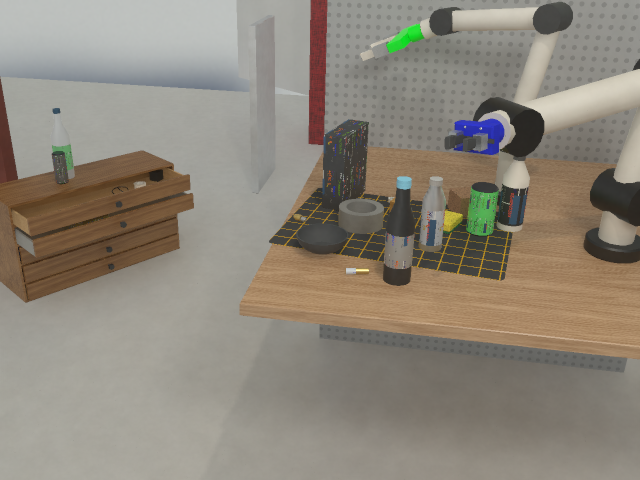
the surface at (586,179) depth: 2.11 meters
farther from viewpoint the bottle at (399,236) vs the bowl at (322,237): The bowl
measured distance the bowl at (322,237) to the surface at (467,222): 0.37 meters
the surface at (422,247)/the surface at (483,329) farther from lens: The surface at (422,247)
